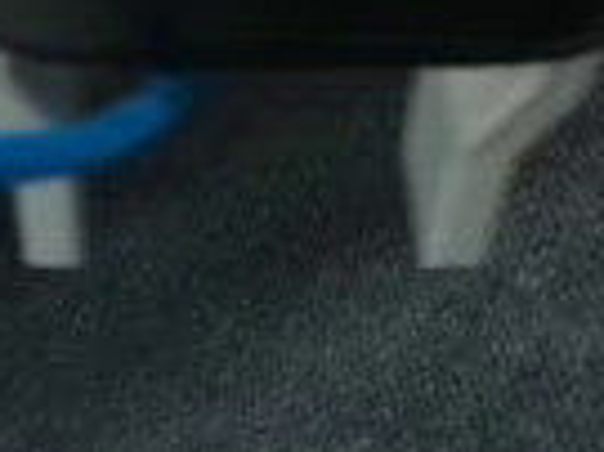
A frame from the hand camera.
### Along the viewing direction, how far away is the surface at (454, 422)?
About 42.4 cm.

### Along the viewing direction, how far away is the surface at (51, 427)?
About 53.6 cm.

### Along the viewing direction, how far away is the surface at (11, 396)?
About 55.5 cm.

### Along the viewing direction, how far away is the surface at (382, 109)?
About 55.8 cm.

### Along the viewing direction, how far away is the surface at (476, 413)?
About 42.4 cm.

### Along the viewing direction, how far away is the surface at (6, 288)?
About 58.6 cm.

